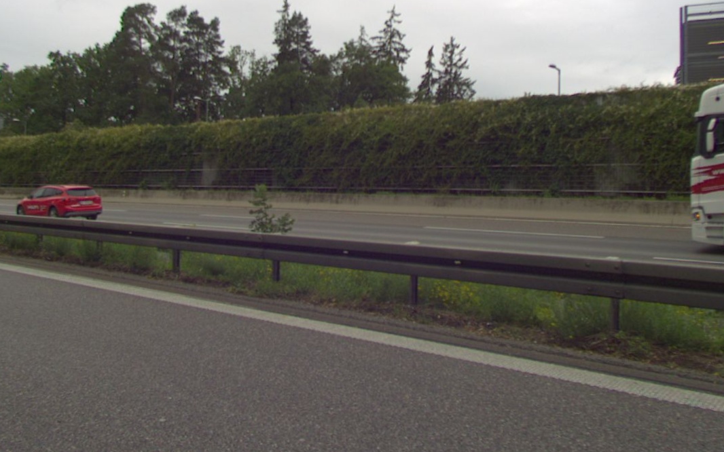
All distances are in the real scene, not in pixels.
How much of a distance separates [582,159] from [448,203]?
549 centimetres

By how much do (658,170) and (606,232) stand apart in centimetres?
456

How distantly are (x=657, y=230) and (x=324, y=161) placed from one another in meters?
16.8

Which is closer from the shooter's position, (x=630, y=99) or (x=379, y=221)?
(x=630, y=99)

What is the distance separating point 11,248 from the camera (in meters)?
13.4

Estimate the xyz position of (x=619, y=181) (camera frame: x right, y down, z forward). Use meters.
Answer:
(9.72, -1.67, 26.20)

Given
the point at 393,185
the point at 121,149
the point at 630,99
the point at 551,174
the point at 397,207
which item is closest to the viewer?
the point at 630,99

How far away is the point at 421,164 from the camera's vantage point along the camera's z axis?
3159 cm

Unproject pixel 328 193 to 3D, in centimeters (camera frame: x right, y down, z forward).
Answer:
(-175, -163, 3496)

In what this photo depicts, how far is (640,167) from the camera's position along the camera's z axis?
1011 inches

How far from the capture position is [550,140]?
1087 inches

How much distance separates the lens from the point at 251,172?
126 feet

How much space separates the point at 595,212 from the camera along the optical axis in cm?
2480

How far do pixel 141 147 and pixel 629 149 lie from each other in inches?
1220

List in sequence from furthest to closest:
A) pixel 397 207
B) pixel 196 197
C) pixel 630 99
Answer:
pixel 196 197
pixel 397 207
pixel 630 99

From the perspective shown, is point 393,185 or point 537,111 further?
point 393,185

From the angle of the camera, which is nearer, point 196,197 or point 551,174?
point 551,174

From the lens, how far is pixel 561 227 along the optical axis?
2493 centimetres

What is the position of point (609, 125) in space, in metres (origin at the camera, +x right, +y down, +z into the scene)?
(9.40, -3.77, 26.16)

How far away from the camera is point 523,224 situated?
26313mm

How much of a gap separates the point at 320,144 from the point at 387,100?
133 feet

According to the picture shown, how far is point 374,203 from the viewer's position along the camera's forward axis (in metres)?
30.9

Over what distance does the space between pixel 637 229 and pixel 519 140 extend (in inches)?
258
